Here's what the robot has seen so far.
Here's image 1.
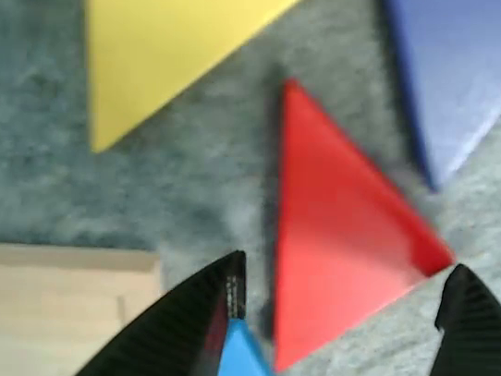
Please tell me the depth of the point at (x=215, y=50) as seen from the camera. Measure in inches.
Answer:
About 3.4 in
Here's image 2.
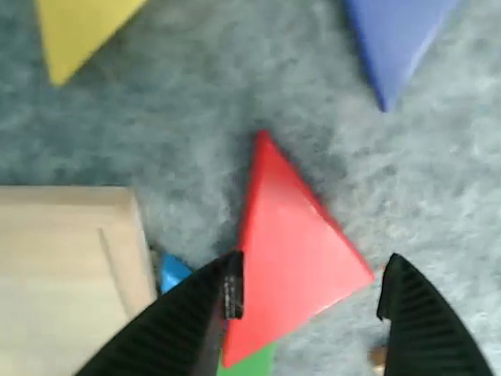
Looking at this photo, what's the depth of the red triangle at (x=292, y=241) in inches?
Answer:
About 5.2 in
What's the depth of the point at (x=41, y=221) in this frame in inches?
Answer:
About 5.1 in
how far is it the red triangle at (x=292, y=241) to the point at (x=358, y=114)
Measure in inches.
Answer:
About 1.8 in
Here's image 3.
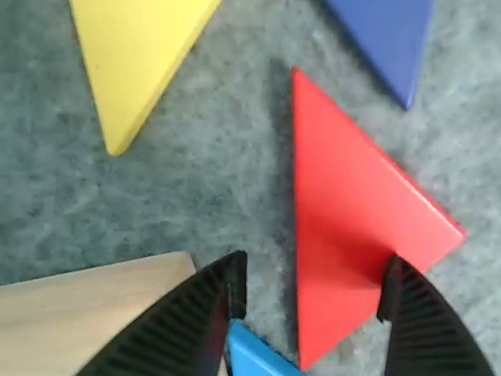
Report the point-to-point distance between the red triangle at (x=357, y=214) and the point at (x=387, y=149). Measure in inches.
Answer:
About 0.8 in
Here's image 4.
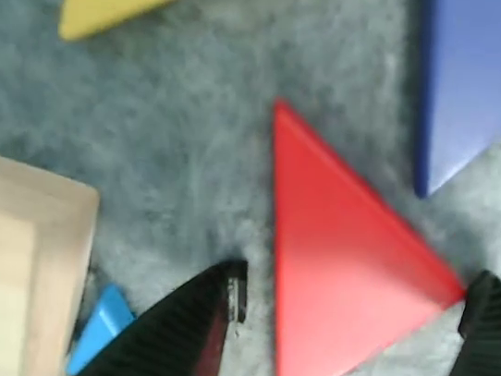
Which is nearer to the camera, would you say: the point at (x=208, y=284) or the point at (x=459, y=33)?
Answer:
The point at (x=459, y=33)
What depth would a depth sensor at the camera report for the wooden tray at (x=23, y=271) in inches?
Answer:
About 4.7 in
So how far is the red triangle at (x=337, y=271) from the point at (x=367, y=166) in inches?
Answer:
About 1.1 in
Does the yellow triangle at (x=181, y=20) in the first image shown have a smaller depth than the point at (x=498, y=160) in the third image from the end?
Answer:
Yes
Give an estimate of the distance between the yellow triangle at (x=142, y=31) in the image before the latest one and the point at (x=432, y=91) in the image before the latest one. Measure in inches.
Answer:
About 3.1 in
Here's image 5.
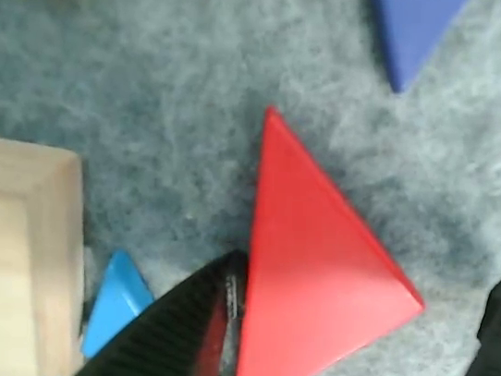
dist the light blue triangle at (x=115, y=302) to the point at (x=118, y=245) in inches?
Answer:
About 0.6 in
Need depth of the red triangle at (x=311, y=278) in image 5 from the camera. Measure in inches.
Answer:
About 4.1 in
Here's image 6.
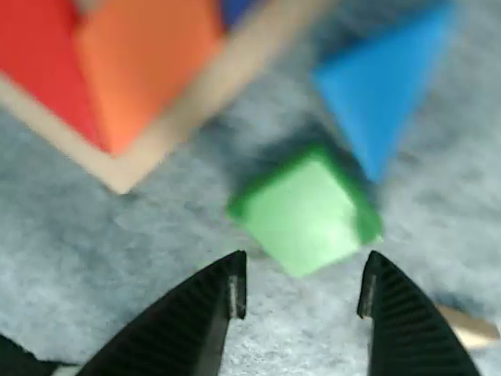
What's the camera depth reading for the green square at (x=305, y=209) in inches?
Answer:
About 4.8 in
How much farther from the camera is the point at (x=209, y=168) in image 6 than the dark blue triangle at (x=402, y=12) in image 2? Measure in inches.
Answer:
1.5 in
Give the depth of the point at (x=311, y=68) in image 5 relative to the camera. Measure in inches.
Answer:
About 3.8 in
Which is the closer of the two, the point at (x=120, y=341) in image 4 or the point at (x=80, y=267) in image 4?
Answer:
The point at (x=120, y=341) in image 4
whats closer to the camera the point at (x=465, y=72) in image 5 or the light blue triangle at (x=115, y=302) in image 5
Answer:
The point at (x=465, y=72) in image 5
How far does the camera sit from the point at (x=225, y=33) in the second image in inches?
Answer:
About 4.1 in
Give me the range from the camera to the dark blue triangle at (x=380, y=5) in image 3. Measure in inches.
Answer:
About 4.0 in
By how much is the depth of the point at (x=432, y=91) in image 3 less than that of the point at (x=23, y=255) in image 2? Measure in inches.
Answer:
1.4 in
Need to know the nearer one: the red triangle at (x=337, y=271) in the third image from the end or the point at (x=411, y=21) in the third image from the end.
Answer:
The point at (x=411, y=21) in the third image from the end
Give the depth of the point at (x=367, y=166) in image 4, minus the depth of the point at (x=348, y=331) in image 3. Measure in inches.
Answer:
-1.2 in
